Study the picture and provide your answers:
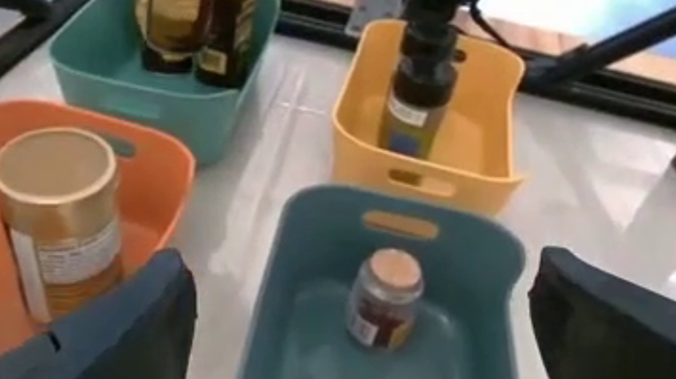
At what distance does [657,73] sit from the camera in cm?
74.7

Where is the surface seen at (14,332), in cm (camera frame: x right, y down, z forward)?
(-18.5, 8.2, 34.2)

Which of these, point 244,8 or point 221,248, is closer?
point 221,248

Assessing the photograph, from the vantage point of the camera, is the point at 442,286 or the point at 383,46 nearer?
the point at 442,286

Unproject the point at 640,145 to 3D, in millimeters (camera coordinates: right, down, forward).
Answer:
(302, -44, 632)

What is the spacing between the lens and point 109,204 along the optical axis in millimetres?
303

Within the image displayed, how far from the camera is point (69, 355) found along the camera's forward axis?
0.066 meters

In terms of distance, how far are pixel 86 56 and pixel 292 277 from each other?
0.881 ft

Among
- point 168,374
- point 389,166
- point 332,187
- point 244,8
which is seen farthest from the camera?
point 244,8

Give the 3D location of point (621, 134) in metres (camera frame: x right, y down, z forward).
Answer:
(0.288, -0.056, 0.641)

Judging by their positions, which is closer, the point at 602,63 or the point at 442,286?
the point at 442,286

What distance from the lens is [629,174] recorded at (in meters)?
0.589

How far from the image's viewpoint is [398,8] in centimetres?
73.1

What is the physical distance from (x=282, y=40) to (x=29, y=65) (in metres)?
0.256

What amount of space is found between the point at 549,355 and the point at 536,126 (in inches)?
21.90

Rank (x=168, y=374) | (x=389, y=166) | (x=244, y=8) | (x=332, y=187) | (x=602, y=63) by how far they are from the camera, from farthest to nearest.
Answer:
(x=602, y=63) > (x=244, y=8) > (x=389, y=166) > (x=332, y=187) > (x=168, y=374)

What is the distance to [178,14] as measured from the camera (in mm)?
446

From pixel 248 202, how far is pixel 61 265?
0.592 ft

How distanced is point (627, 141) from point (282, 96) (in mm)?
349

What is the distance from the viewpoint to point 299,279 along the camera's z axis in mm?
387

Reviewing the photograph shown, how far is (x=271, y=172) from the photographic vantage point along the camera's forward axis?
498 mm

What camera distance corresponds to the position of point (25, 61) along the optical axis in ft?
1.809

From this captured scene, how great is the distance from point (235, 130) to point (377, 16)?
0.862 feet
